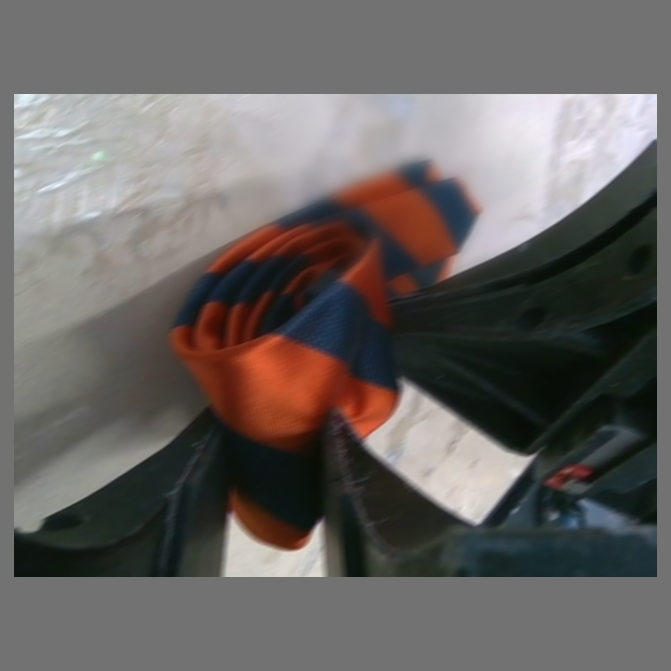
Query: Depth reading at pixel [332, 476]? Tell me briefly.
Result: The depth of pixel [332, 476] is 10 centimeters.
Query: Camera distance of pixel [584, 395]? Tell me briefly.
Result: The camera sees pixel [584, 395] at a depth of 16 centimeters.
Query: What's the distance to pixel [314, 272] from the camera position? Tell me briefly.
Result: The range from the camera to pixel [314, 272] is 15 centimeters.
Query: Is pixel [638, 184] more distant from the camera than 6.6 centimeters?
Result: Yep.
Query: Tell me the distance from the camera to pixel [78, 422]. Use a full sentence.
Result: From the look of it, pixel [78, 422] is 14 centimeters from the camera.
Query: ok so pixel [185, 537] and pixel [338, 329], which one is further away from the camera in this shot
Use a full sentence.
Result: Comparing pixel [185, 537] with pixel [338, 329], the object at greater depth is pixel [338, 329].
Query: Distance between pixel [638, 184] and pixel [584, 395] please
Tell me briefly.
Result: The 3D distance between pixel [638, 184] and pixel [584, 395] comes to 6 centimeters.
